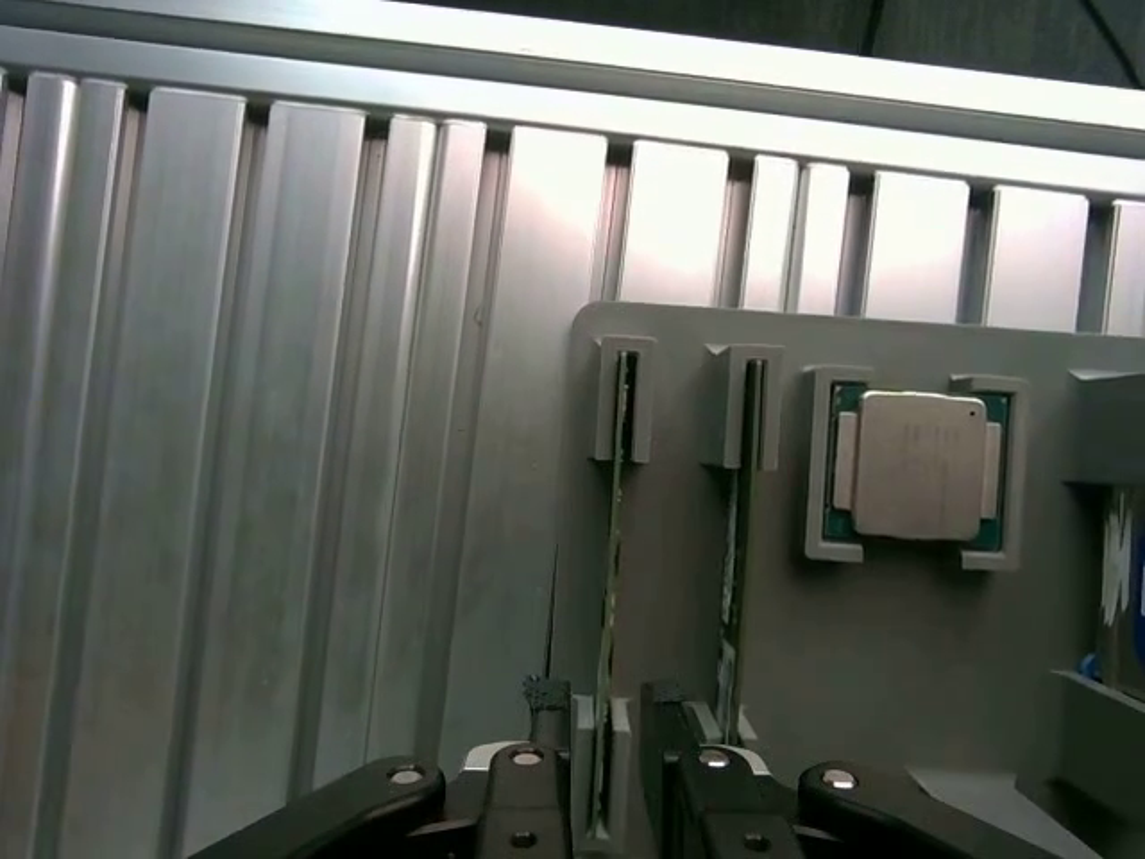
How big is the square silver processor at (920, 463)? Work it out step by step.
Physical span ≈ 4.3 cm
Opposite edges: (914, 540), (926, 394)
Apparent span = √((926 − 914)² + (540 − 394)²) = 146 px
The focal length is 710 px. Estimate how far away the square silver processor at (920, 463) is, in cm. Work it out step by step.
Depth = focal length × physical span ÷ apparent span = 710 × 4.3 ÷ 146 = 20.9 cm
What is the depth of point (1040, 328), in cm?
22.7
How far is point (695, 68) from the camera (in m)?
0.228
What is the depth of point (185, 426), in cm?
22.5
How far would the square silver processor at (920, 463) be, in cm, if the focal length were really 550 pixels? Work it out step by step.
Depth = focal length × physical span ÷ apparent span = 550 × 4.3 ÷ 146 = 16.2 cm
